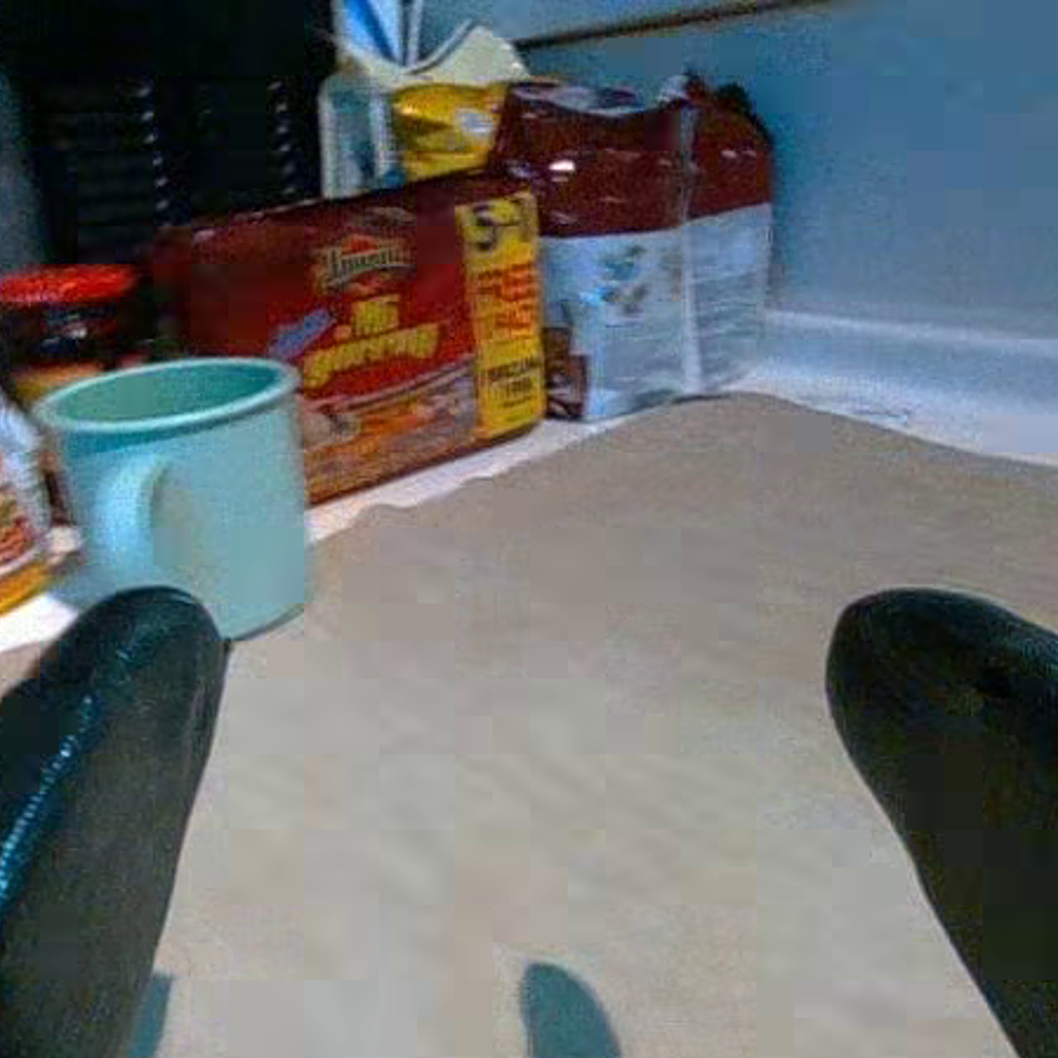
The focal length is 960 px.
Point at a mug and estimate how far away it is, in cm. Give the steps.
Pixel: (184, 493)
Edges: (70, 511), (303, 492)
Size in pixels = sqrt((303 - 70)^2 + (511 - 492)^2) = 234 px
Real size: about 7.5 cm
Distance from the camera = focal length * real size / size in pixels = 960 * 7.5 / 234 = 30.8 cm
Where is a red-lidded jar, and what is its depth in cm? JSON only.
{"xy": [53, 316], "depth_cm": 39.7}
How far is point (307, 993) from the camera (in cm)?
19.4
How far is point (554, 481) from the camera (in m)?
0.43
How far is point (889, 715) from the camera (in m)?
0.09
